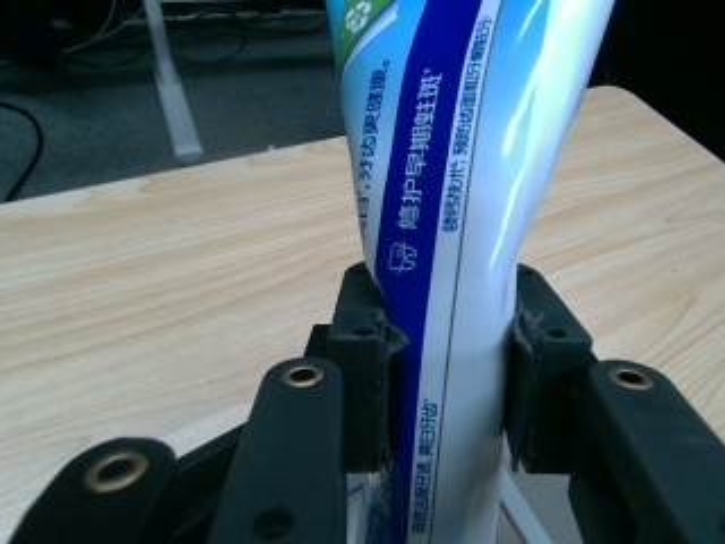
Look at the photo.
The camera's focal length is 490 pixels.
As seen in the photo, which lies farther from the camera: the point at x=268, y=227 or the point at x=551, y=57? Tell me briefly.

The point at x=268, y=227.

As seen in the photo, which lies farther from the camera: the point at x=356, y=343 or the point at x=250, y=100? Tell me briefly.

The point at x=250, y=100.

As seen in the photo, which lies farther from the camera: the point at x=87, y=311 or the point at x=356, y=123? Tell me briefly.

The point at x=87, y=311.

